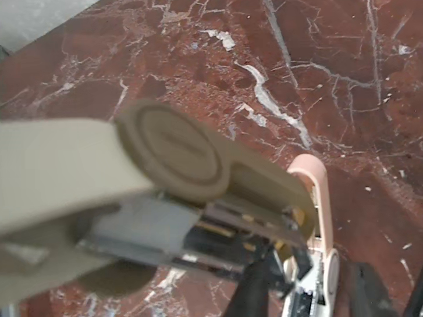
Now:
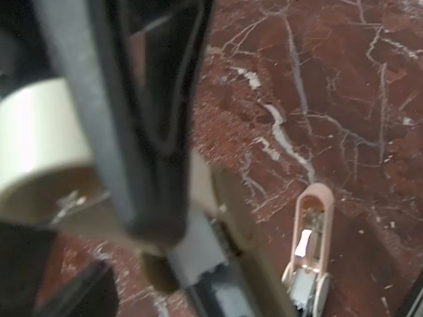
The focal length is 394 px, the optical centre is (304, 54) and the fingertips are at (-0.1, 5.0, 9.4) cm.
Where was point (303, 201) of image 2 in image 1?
[292, 176]
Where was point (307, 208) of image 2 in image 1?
[298, 183]
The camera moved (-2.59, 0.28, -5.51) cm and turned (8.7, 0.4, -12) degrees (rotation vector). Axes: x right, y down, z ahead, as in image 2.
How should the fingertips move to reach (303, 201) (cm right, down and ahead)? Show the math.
In image 1: (292, 176)
Lens distortion: small
Corrected for the turn = (292, 176) rotated by (-8.7, -0.4, 12) degrees = (255, 239)
Shift in x = 255 - 303 = -48 px
Pixels from centre = 255 - 304 = -49 px
Depth = (focal length · move right - pixels from centre · move ahead) / shift = (394 · (-2.59) - (-49) · (-5.51)) / (-48) = (-1020.46 - 269.99) / (-48) = -1290.45 / (-48) = 26.9 cm
Right of the camera ≈ -0.1 cm
Down from the camera ≈ 9.4 cm
Offset = (right, down, depth) - fingertips = (-0.1, 9.4, 26.9) - (-0.1, 5.0, 9.4) = (0.0, 4.4, 17.5) cm
Would closing now pinch that exact spot? no
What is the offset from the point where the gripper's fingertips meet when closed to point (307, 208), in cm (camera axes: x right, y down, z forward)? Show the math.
In image 1: (298, 183)
Lens distortion: small
Corrected for the turn = (298, 183) rotated by (-8.7, -0.4, 12) degrees = (260, 248)
Shift in x = 260 - 307 = -47 px
Pixels from centre = 260 - 304 = -44 px
Depth = (focal length · move right - pixels from centre · move ahead) / shift = (394 · (-2.59) - (-44) · (-5.51)) / (-47) = (-1020.46 - 242.44) / (-47) = -1262.9 / (-47) = 26.9 cm
Right of the camera ≈ 0.2 cm
Down from the camera ≈ 9.8 cm
Offset = (right, down, depth) - fingertips = (0.2, 9.8, 26.9) - (-0.1, 5.0, 9.4) = (0.3, 4.8, 17.5) cm
Would closing now pinch that exact spot? no
